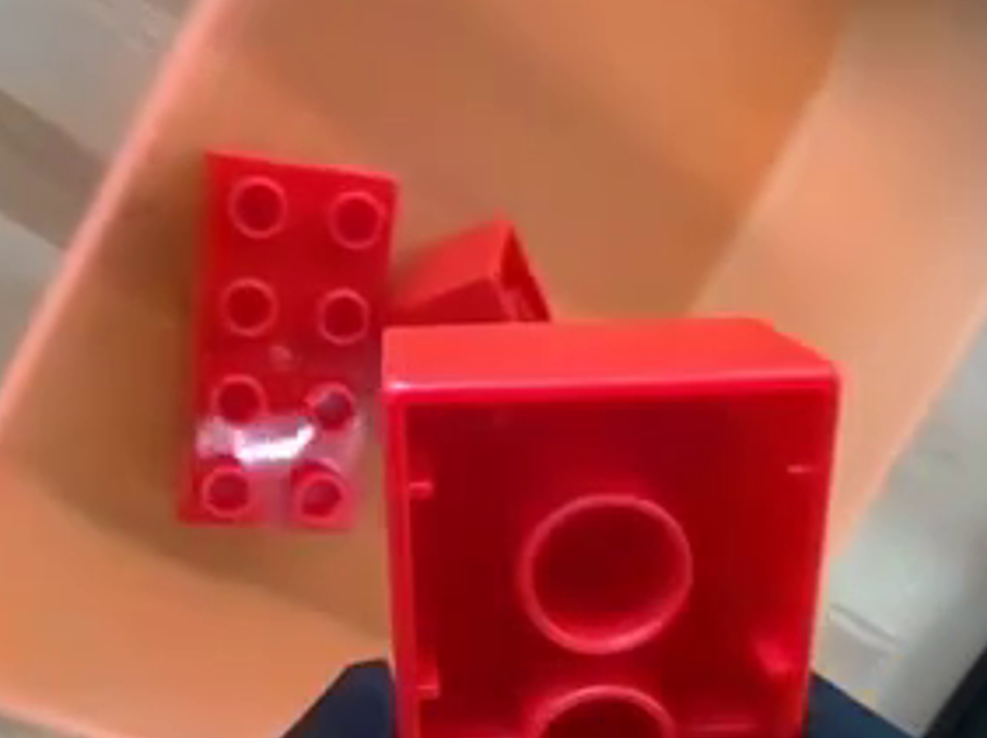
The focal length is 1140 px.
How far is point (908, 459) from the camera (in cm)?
27.2
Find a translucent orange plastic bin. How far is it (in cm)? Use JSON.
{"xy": [768, 82], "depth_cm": 22.8}
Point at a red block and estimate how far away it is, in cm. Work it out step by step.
Position in the image: (614, 449)
Opposite edges: (399, 707), (801, 696)
Size in pixels = √((801 − 399)² + (707 − 696)²) = 402 px
Actual size ≈ 3.1 cm
Distance from the camera = focal length × actual size ÷ size in pixels = 1140 × 3.1 ÷ 402 = 8.8 cm
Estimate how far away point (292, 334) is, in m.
0.19
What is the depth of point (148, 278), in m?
0.20
